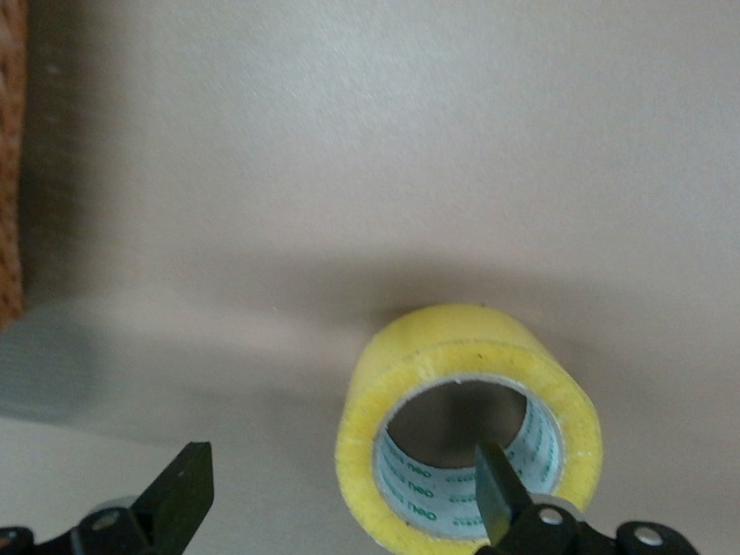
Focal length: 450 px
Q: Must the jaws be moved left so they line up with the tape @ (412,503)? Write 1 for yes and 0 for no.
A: 0
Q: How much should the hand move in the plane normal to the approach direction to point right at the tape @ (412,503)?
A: 2.8 cm to the right, then 4.3 cm down.
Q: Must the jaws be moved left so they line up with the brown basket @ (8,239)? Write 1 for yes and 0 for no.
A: 1
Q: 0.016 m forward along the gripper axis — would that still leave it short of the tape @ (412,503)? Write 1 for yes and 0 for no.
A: 1
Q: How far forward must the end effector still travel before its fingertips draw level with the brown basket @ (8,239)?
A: 2.6 cm.
